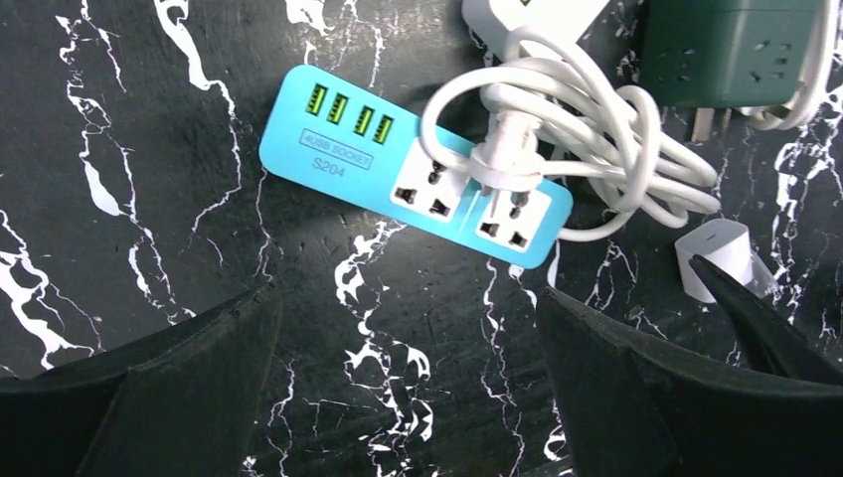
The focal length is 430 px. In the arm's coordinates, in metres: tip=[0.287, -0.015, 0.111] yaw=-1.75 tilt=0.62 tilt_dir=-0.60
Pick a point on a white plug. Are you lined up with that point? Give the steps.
White plug: at (505, 149)
Spot straight below the gripper: (360, 222)
Offset right in the image ~ 0.050 m
Offset up in the image ~ 0.045 m
Image right, in the arm's axes = (cos(yaw), sin(yaw)) = (cos(-1.75), sin(-1.75)) = (-0.178, -0.984)
Image up, in the arm's axes = (-sin(yaw), cos(yaw)) = (0.984, -0.178)
Move = offset right * image right + offset up * image up = 0.050 * (-0.178, -0.984) + 0.045 * (0.984, -0.178) = (0.035, -0.057) m
New position = tip + move = (0.287, -0.015) + (0.035, -0.057) = (0.322, -0.072) m
Distance to move = sqrt(0.035**2 + (-0.057)**2) = 0.067 m
Lined up (within 0.02 m)? 0.067 >= 0.02, so no
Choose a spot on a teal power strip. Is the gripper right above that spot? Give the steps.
Teal power strip: at (414, 195)
Spot straight below the gripper: (360, 222)
Offset right in the image ~ 0.022 m
Offset up in the image ~ 0.019 m
Image right, in the arm's axes = (cos(yaw), sin(yaw)) = (cos(-1.75), sin(-1.75)) = (-0.178, -0.984)
Image up, in the arm's axes = (-sin(yaw), cos(yaw)) = (0.984, -0.178)
Move = offset right * image right + offset up * image up = 0.022 * (-0.178, -0.984) + 0.019 * (0.984, -0.178) = (0.015, -0.025) m
New position = tip + move = (0.287, -0.015) + (0.015, -0.025) = (0.302, -0.040) m
Distance to move = sqrt(0.015**2 + (-0.025)**2) = 0.029 m
Lined up (within 0.02 m)? 0.029 >= 0.02, so no
